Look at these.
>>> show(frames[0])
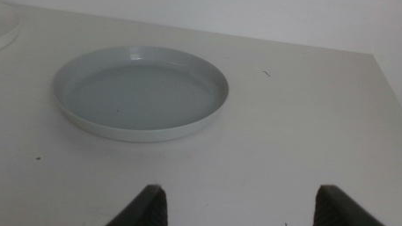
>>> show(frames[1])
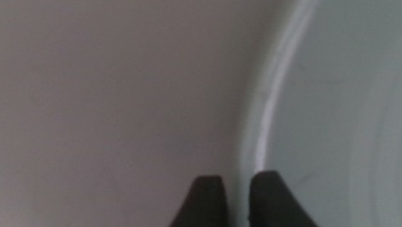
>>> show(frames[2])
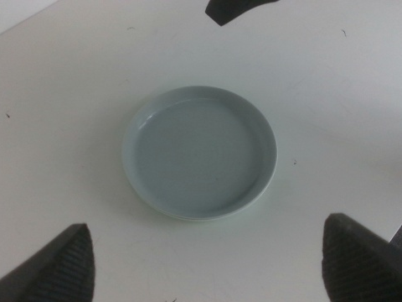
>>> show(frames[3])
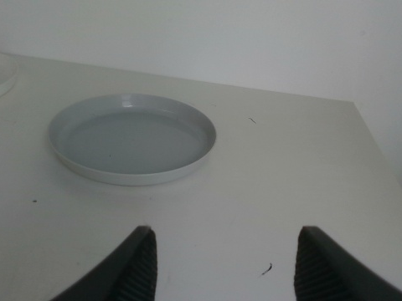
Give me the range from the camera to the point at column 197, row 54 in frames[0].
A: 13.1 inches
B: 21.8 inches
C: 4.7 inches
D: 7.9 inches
B
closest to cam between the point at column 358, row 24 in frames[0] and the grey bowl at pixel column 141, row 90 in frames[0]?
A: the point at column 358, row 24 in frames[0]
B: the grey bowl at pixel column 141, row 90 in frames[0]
B
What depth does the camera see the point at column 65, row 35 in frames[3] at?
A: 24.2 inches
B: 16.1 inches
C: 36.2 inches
A
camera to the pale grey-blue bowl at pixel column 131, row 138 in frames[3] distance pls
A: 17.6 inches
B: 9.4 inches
A
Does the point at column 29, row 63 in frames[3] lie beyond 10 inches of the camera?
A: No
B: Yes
B
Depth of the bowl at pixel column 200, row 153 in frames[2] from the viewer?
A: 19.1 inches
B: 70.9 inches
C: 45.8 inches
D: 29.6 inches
A
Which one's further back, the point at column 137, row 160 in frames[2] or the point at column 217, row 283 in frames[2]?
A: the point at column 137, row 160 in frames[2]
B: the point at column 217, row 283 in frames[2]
A
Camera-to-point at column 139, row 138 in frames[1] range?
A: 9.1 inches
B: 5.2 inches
B
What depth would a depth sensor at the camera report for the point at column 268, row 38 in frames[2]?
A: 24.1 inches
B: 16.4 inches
A
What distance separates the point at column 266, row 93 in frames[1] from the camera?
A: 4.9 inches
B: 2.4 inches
A
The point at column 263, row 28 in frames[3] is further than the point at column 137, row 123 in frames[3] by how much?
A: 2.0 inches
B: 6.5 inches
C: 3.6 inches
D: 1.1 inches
C
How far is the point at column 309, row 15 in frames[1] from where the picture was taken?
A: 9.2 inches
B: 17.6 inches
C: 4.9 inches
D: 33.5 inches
C
